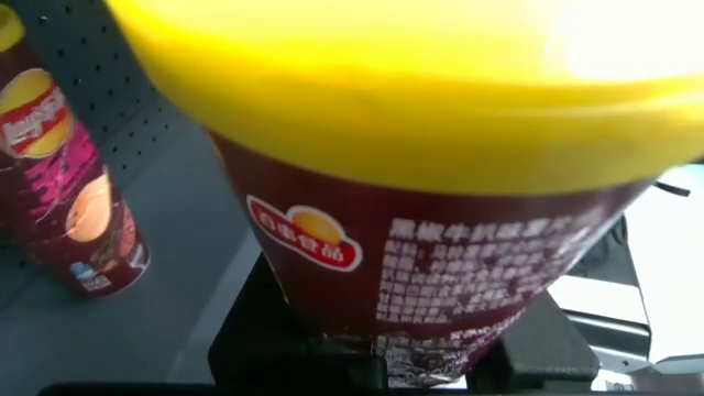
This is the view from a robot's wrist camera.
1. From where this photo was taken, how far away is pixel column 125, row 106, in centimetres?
It's 36.2 cm away.
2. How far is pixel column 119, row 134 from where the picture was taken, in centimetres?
The depth is 36.0 cm.
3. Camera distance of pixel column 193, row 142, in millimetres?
The camera is 431 mm from pixel column 193, row 142.
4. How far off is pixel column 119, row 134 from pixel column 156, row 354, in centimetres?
Close to 22.4 cm.
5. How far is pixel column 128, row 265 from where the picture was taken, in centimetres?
About 28.5 cm.
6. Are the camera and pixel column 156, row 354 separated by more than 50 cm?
no
